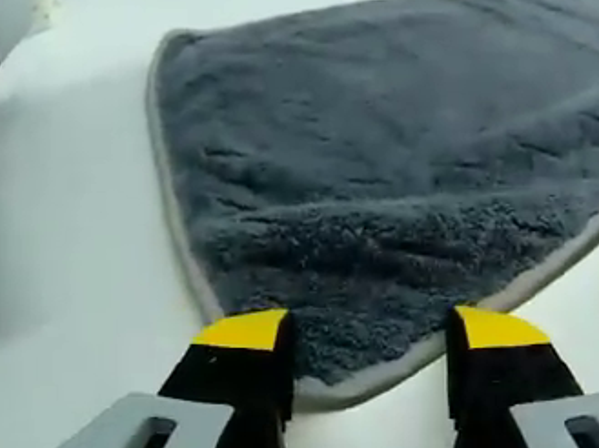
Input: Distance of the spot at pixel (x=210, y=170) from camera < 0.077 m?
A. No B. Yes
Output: A. No
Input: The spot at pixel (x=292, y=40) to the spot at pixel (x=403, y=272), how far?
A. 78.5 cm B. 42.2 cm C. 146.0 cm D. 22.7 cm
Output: D. 22.7 cm
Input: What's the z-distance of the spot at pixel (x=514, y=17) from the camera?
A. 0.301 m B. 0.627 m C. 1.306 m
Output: A. 0.301 m
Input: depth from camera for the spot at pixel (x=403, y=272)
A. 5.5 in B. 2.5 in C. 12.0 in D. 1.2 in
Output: A. 5.5 in
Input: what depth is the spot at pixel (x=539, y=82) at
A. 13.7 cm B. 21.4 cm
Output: B. 21.4 cm
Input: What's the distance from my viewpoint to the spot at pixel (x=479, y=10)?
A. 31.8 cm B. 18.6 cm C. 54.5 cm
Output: A. 31.8 cm
